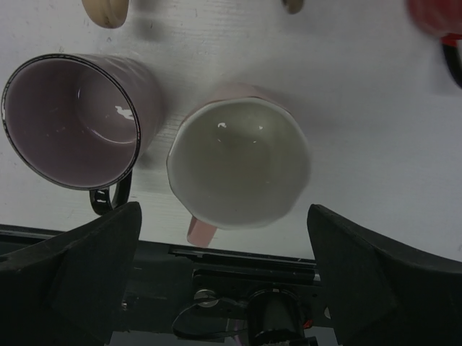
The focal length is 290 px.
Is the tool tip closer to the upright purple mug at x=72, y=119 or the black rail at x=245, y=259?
upright purple mug
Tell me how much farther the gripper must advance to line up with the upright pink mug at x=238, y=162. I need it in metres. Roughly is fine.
0.10
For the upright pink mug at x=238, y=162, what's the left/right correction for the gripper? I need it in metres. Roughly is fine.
right by 0.01
